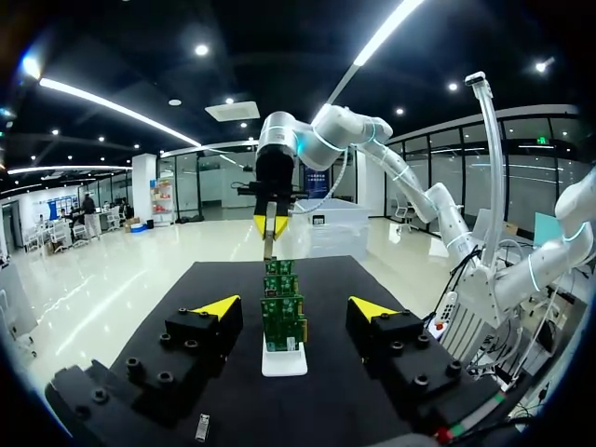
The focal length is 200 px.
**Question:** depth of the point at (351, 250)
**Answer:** 2.56 metres.

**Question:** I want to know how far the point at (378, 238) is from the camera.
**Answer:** 3.80 metres.

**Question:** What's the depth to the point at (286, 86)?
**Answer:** 2.62 metres.

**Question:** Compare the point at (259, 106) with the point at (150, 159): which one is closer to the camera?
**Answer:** The point at (259, 106).

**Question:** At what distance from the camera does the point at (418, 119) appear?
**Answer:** 3.40 metres.

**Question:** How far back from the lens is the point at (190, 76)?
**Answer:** 1.88 metres.

